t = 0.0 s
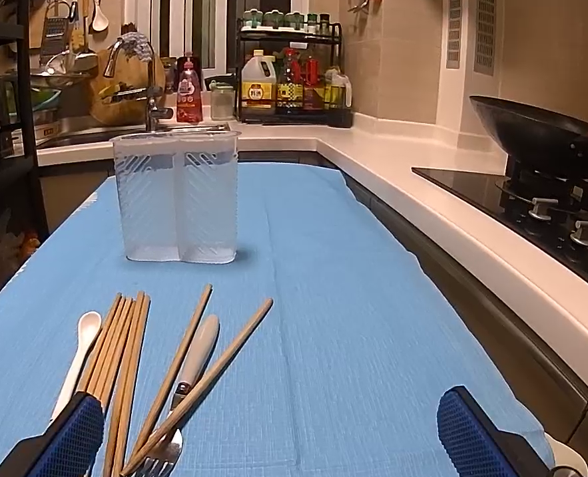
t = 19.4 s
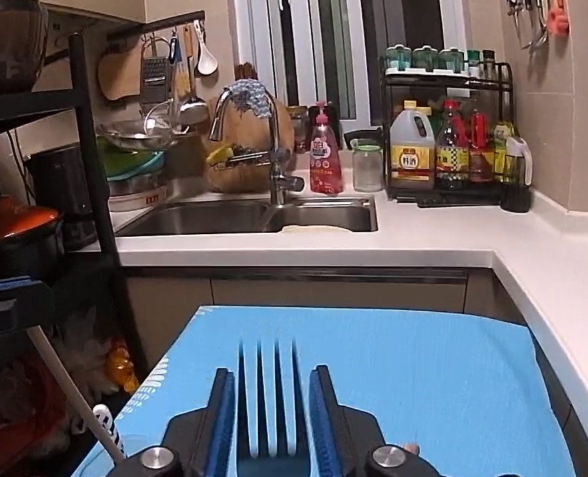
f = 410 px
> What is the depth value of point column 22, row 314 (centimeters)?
about 13.5 centimetres
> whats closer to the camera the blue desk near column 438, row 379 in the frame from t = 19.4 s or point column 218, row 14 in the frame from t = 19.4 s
the blue desk near column 438, row 379 in the frame from t = 19.4 s
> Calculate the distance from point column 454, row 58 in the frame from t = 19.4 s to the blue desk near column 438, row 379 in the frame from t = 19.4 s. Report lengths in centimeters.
about 95.0 centimetres
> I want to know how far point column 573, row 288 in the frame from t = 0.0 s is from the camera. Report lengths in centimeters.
about 34.8 centimetres
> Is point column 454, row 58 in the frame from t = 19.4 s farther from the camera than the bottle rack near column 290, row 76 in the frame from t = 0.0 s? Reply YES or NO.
NO
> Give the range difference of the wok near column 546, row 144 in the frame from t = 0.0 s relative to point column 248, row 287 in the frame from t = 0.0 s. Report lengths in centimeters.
about 12.1 centimetres
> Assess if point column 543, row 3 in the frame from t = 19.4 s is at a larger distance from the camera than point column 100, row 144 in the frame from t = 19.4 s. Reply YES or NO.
NO
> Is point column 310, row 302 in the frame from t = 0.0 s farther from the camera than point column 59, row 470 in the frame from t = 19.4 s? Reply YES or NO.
NO
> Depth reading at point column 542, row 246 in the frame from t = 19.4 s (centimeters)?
about 74.8 centimetres
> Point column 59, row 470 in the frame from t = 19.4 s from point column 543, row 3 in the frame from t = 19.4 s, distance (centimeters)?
about 152.8 centimetres
